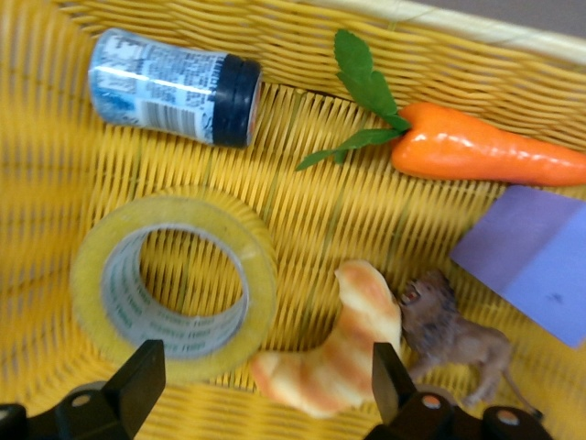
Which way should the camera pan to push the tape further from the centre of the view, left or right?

right

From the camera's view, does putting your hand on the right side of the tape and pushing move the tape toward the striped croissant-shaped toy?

no

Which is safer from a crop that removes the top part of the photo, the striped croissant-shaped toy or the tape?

the striped croissant-shaped toy

